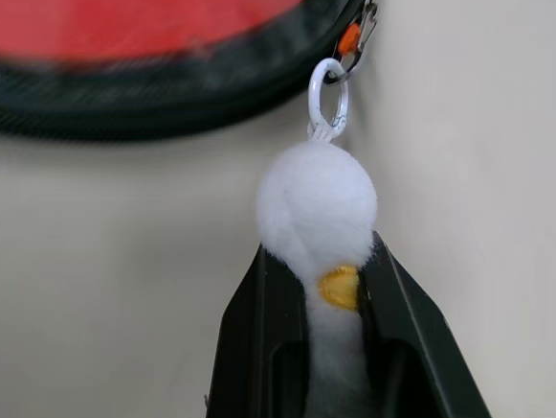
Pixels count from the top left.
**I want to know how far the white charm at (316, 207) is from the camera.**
roughly 2.8 inches

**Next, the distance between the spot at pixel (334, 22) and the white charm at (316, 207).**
roughly 3.4 inches

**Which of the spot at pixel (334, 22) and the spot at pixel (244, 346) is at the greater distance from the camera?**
the spot at pixel (334, 22)

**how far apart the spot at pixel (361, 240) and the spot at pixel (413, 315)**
roughly 0.6 inches

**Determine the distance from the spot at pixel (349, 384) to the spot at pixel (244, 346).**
roughly 0.8 inches

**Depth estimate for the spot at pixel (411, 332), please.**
roughly 2.4 inches

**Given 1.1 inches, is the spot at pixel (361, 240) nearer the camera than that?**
nope

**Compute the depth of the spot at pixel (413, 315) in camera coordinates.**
roughly 2.5 inches

